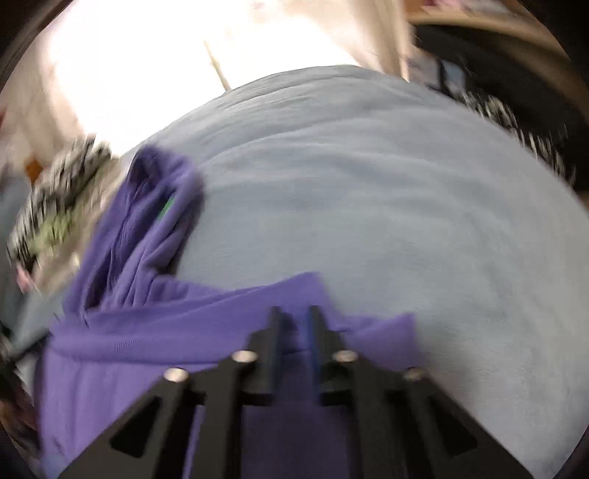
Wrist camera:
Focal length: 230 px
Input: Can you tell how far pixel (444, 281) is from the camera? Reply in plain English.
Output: 12 centimetres or so.
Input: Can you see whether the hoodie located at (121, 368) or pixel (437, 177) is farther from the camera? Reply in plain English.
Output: My answer is pixel (437, 177).
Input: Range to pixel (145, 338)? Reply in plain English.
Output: Depth: 13 centimetres.
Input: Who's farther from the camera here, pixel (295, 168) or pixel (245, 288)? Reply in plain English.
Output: Probably pixel (295, 168).
